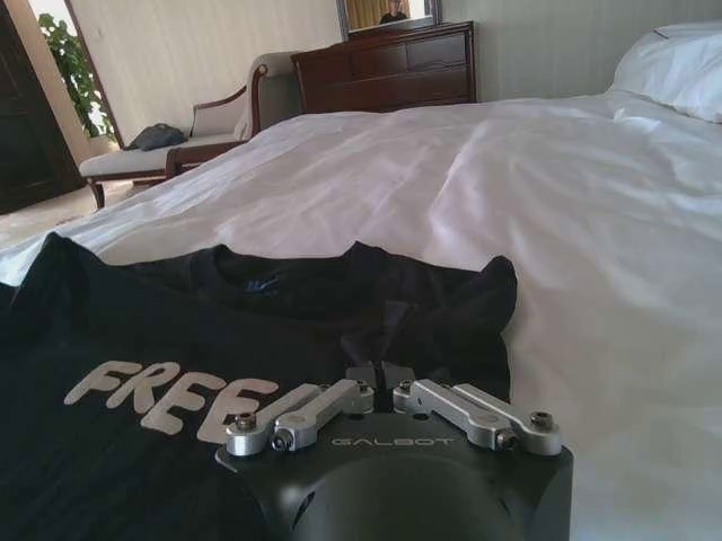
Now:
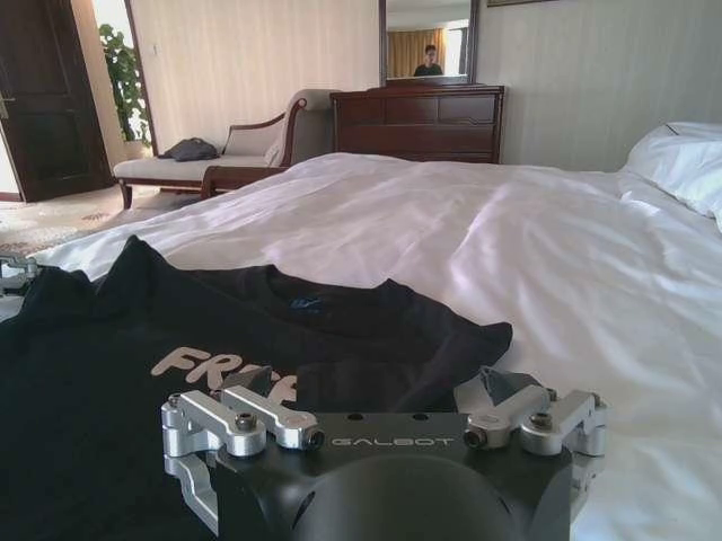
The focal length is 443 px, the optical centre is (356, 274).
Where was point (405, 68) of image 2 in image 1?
[368, 18]
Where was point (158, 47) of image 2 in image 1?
[103, 31]
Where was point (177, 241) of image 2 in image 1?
[117, 233]
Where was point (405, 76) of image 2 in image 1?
[369, 26]
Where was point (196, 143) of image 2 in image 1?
[161, 129]
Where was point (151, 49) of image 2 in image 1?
[96, 33]
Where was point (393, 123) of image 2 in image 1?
[361, 78]
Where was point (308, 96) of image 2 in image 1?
[268, 61]
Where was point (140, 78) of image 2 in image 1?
[90, 67]
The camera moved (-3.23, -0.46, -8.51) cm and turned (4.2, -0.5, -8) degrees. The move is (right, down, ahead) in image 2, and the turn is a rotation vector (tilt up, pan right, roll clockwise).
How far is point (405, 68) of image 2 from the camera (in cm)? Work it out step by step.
Match in image 1: (368, 18)
Lens distortion: small
Corrected for the turn = (368, 18) rotated by (-4.2, 0.5, 8) degrees = (403, 64)
Disparity in y = 64 - 68 = -4 px, too small to triangulate
Depth by eye ≈ 322.3 cm
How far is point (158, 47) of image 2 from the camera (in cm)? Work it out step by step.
Match in image 1: (103, 31)
Lens distortion: small
Corrected for the turn = (103, 31) rotated by (-4.2, 0.5, 8) degrees = (150, 42)
Disparity in x = 150 - 158 = -8 px, too small to triangulate
Depth by eye ≈ 391.9 cm
